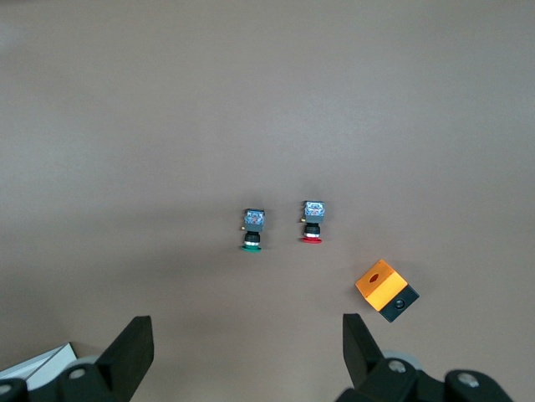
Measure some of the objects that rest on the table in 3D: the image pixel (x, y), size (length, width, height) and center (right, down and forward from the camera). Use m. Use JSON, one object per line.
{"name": "orange and black block", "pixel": [382, 286], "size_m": [0.074, 0.072, 0.076], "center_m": [0.214, 0.159, 0.592]}

